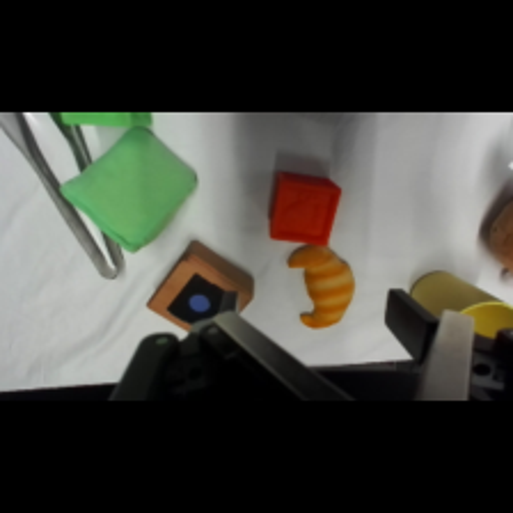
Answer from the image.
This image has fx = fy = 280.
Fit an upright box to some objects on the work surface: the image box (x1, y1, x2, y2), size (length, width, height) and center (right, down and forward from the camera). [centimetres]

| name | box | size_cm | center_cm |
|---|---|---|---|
| brown wooden block | [147, 240, 254, 330] | [9.2, 9.1, 3.9] | [-6.1, 4.1, 32.7] |

